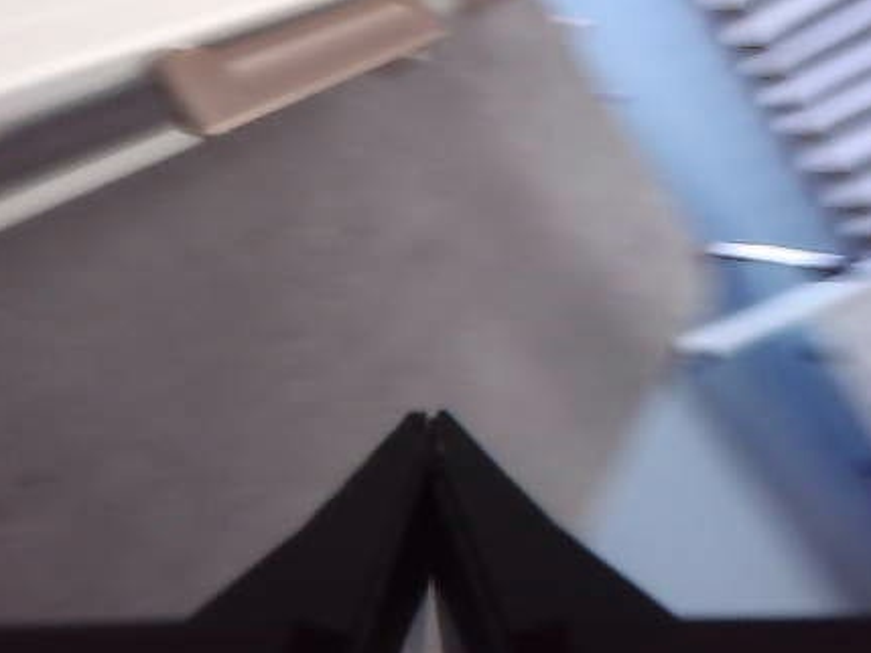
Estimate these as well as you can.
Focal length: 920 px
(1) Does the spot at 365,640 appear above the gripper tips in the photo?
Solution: no
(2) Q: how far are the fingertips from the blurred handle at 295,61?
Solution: about 20cm
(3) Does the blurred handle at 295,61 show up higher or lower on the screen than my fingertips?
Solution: higher
